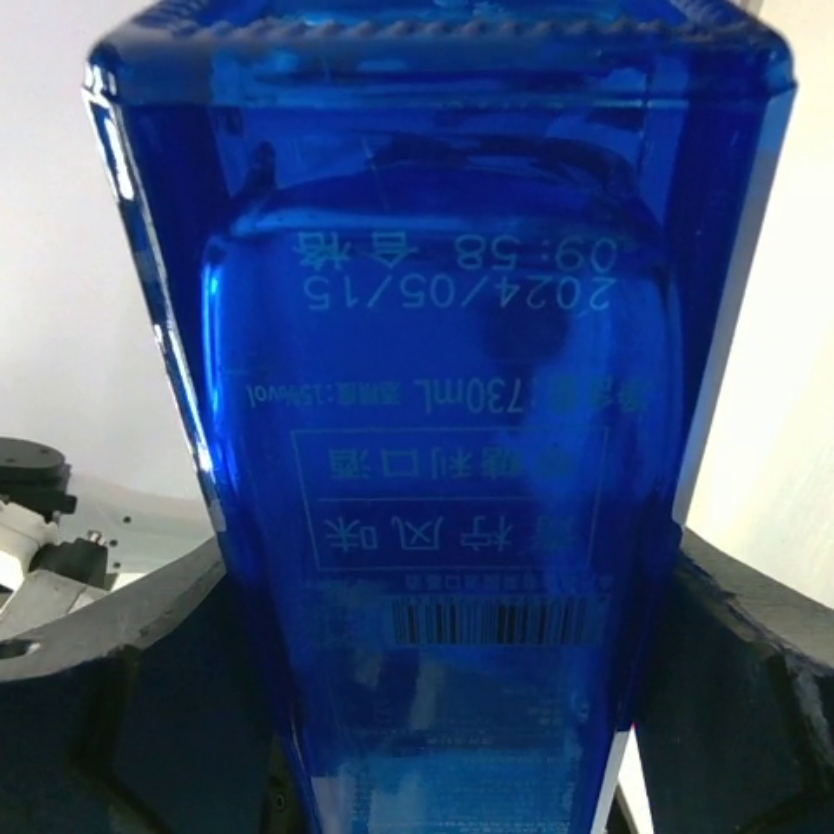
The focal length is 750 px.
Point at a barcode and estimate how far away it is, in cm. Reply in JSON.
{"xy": [436, 621], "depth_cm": 9.4}
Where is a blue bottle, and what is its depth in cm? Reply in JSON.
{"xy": [442, 186], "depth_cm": 6.6}
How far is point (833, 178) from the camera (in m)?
0.341
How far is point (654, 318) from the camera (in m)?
0.074
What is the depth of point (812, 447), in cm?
31.3
